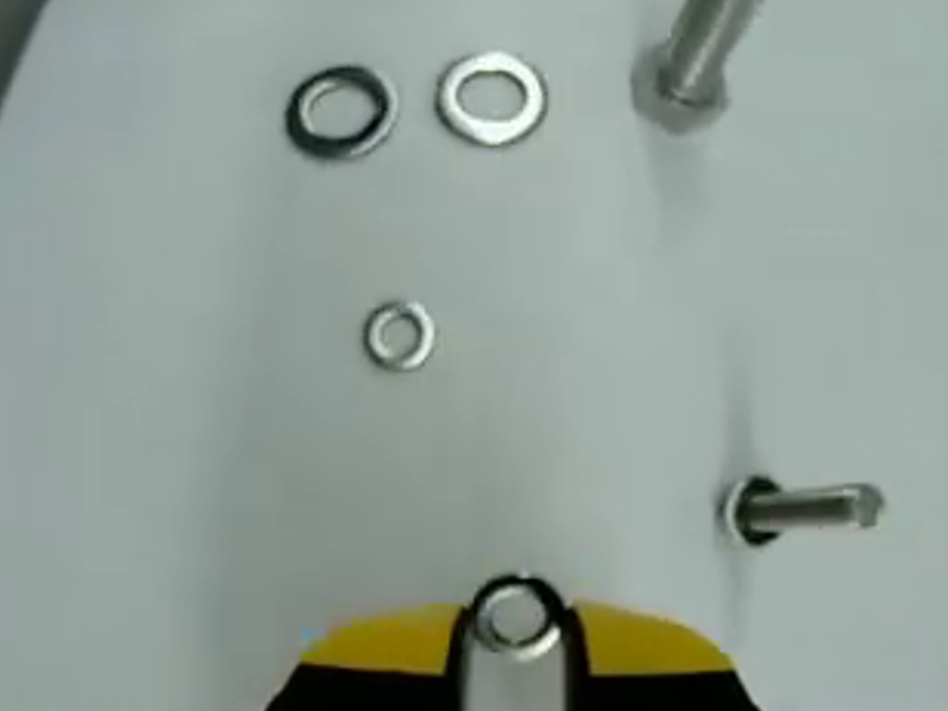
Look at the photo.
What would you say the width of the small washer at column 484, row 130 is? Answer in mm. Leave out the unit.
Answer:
34
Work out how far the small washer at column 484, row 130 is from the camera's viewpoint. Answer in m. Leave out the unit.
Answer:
0.193
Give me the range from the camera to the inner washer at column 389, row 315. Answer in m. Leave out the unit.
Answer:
0.176
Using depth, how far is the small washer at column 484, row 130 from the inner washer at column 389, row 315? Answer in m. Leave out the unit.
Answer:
0.064
